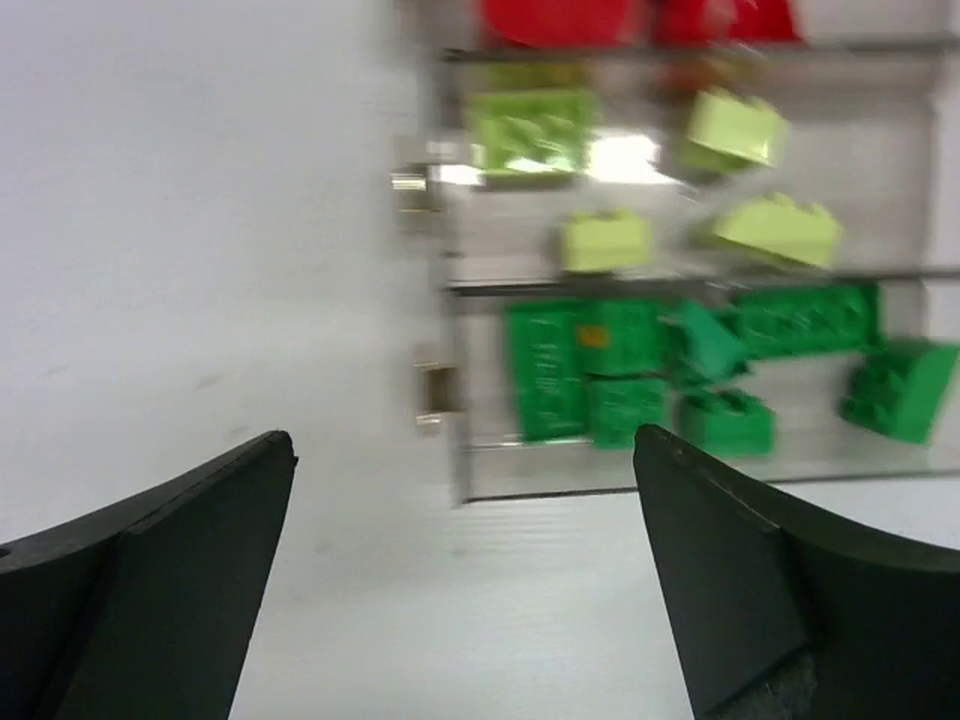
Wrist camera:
> Checking: how far is the yellow-green lego @ x=602, y=243 from the dark green lego @ x=897, y=389, in mm? Format: JSON
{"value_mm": 145}
> length the yellow-green lego @ x=602, y=243 please
[mm] Format: JSON
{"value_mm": 36}
> open gripper how much for the yellow-green lego @ x=602, y=243, in mm? Format: JSON
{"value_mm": 22}
